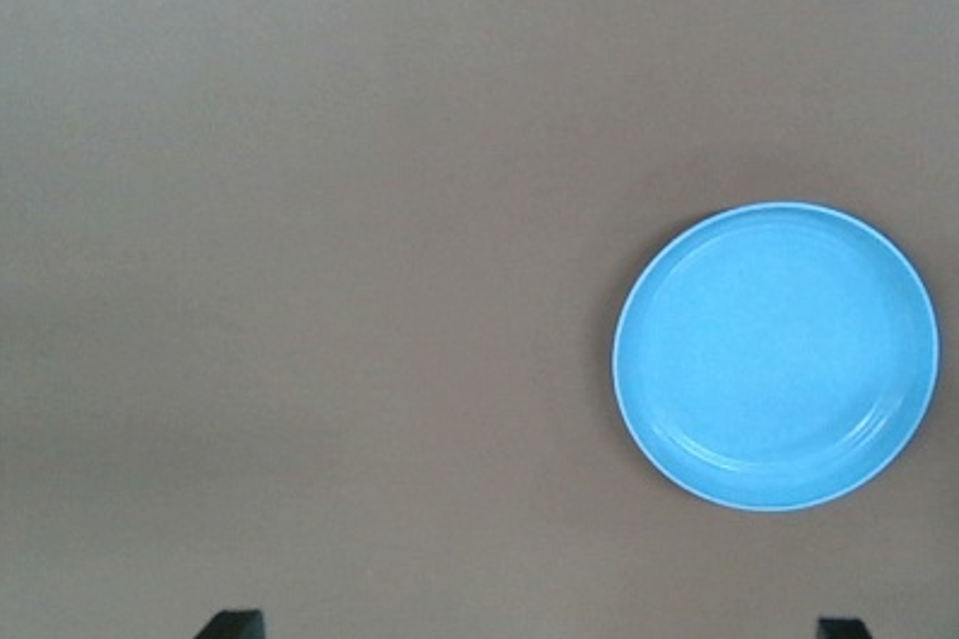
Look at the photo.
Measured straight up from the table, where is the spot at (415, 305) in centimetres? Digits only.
0.0
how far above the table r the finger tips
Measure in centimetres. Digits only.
42.3
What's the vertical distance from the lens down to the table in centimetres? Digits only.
56.6
